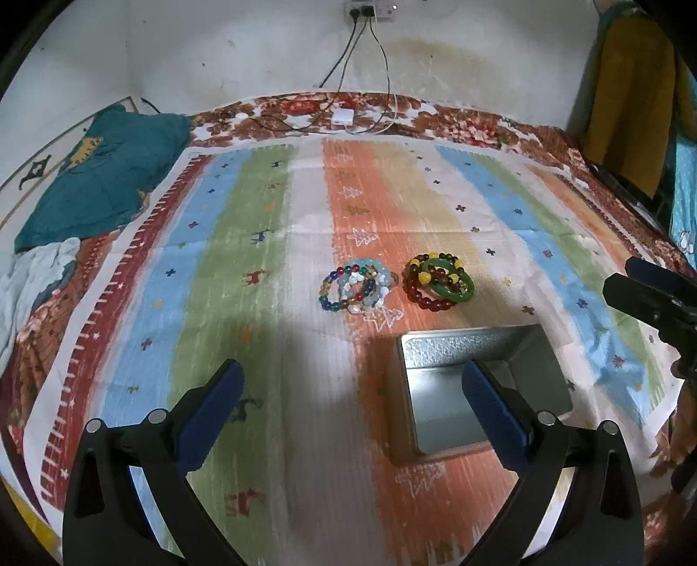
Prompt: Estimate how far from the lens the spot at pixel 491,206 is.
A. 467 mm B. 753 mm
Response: A

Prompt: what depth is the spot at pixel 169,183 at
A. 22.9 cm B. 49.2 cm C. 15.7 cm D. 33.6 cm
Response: B

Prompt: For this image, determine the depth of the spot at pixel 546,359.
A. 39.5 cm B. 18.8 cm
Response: B

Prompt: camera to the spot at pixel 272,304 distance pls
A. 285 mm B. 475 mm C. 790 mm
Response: A

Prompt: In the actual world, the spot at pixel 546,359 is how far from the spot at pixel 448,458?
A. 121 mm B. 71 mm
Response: A

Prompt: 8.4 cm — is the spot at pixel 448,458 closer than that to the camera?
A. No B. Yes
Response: A

